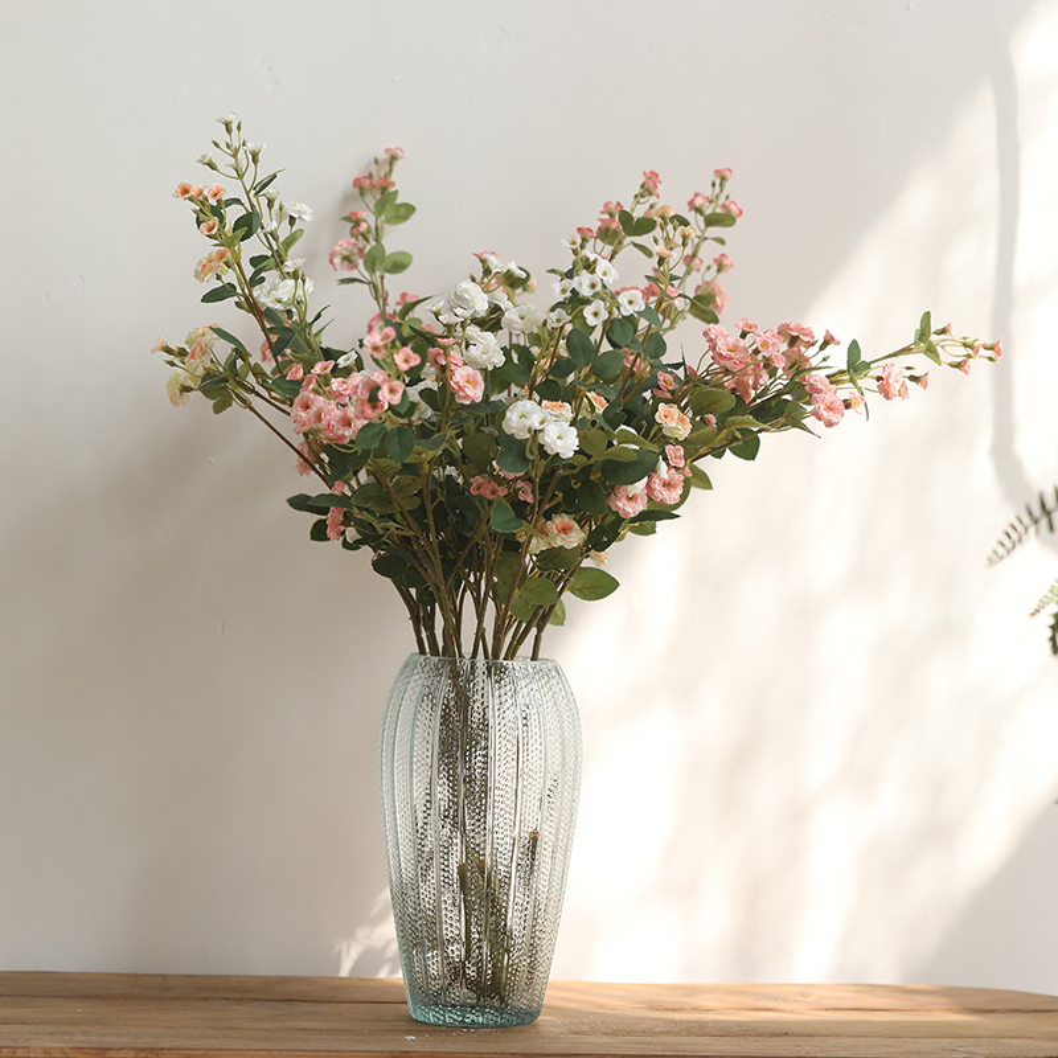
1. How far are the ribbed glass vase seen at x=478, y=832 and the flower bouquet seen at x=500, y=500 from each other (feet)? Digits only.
0.8
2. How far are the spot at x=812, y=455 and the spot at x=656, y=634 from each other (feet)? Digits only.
0.7
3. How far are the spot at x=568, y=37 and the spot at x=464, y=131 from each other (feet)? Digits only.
0.4
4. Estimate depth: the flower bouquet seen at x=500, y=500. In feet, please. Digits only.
3.3
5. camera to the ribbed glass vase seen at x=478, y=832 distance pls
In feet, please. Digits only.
3.4
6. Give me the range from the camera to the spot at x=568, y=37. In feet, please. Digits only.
4.1
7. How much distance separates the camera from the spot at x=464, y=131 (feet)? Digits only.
4.0
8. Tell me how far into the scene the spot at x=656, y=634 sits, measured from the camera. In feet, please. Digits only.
4.1
